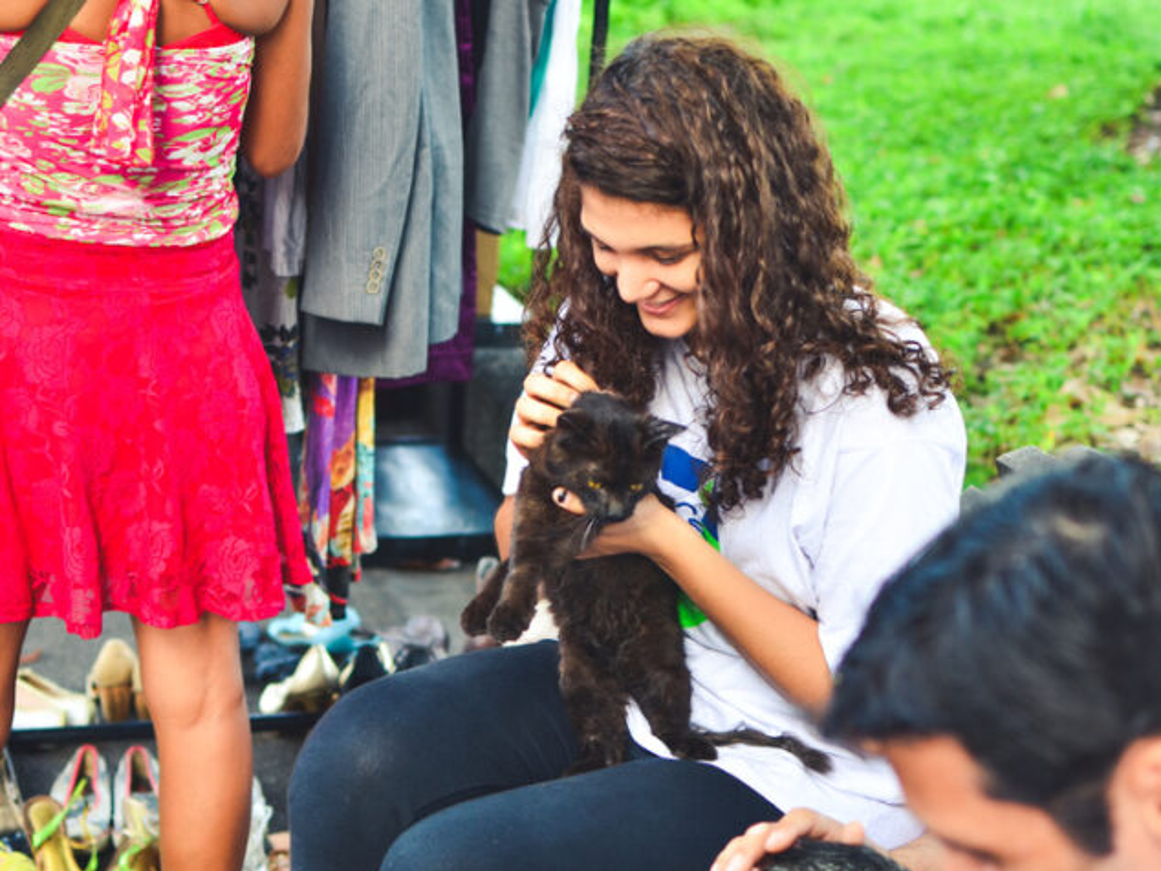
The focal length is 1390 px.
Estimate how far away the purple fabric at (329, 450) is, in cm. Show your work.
Opposite edges: (326, 373), (321, 547)
Real size across the view ≈ 40.9 cm
Size in the image = √((326 − 321)² + (547 − 373)²) = 174 px
Depth = focal length × real size ÷ size in the image = 1390 × 40.9 ÷ 174 = 326.7 cm
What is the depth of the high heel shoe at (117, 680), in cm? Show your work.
Opposite edges: (106, 640), (121, 722)
Real size across the view ≈ 20.1 cm
Size in the image = √((121 − 106)² + (722 − 640)²) = 83 px
Depth = focal length × real size ÷ size in the image = 1390 × 20.1 ÷ 83 = 336.6 cm
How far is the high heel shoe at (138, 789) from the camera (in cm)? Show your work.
Opposite edges: (135, 744), (135, 838)
Real size across the view ≈ 20.6 cm
Size in the image = 838 − 744 = 94 px
Depth = focal length × real size ÷ size in the image = 1390 × 20.6 ÷ 94 = 304.6 cm
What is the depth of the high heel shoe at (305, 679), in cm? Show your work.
Opposite edges: (259, 712), (328, 652)
Real size across the view ≈ 22.5 cm
Size in the image = √((328 − 259)² + (712 − 652)²) = 91 px
Depth = focal length × real size ÷ size in the image = 1390 × 22.5 ÷ 91 = 343.7 cm
